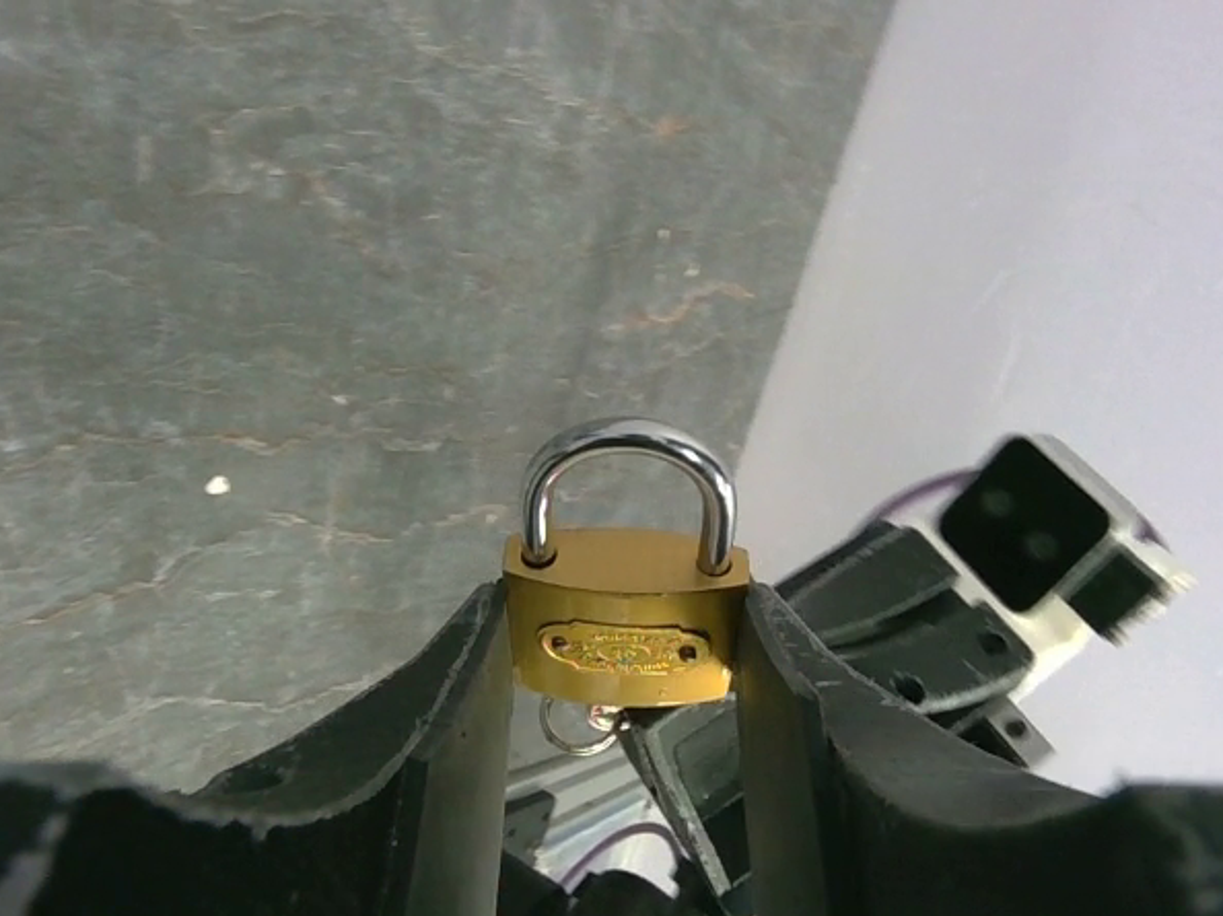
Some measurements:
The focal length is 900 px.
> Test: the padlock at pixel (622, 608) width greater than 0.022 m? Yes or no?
Yes
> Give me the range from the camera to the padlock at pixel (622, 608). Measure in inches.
5.0
